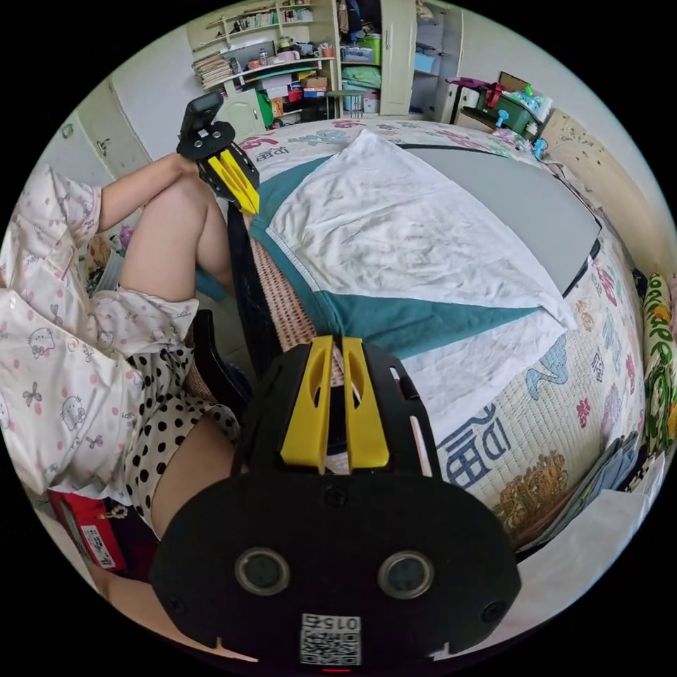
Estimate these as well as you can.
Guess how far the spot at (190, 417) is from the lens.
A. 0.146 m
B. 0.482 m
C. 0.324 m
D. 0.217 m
B.
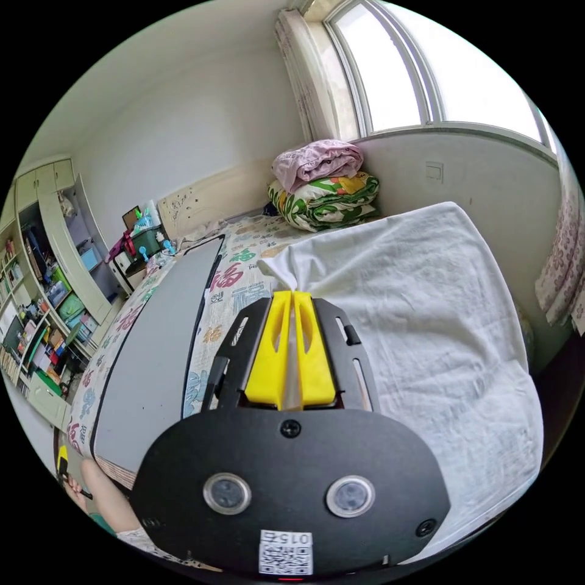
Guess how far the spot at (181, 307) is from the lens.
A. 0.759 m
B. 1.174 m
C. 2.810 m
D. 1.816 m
B.
